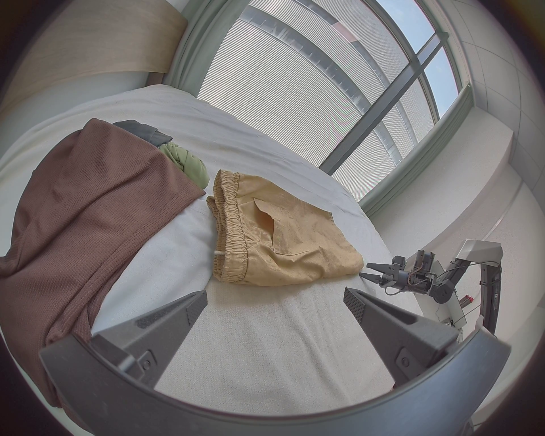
depth of pixel (223, 192)
Measure in mm. Roughly is fine. Just the number.

203

Need depth of pixel (323, 127) from the camera. Measure in mm. Roughly is fine. Just the number.

1185

What depth does the camera see pixel (298, 217) at in mm? Roughly is fine. Just the number.

399

I'd like the distance from the camera to pixel (148, 134). Measure in mm. Roughly is fine. Just the number.

201

